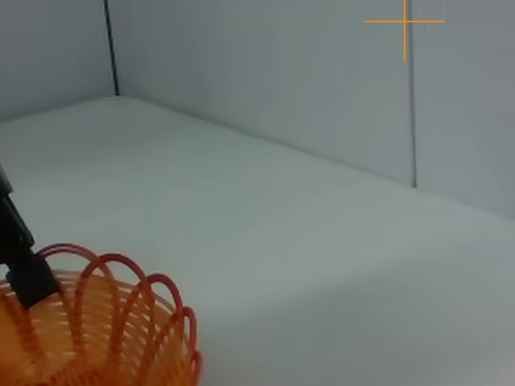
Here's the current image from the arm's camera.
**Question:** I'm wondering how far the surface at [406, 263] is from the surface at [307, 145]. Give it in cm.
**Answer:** 19.9cm

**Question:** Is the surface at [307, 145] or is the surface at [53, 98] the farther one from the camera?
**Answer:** The surface at [53, 98]

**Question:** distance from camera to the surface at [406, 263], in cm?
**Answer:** 56.8cm

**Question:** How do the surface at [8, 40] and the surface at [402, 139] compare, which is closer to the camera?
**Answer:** The surface at [402, 139]

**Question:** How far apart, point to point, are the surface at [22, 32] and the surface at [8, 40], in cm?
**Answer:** 1.5cm

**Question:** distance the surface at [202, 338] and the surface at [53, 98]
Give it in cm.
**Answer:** 48.4cm

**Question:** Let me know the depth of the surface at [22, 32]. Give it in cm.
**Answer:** 90.4cm

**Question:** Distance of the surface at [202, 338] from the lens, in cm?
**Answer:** 50.6cm

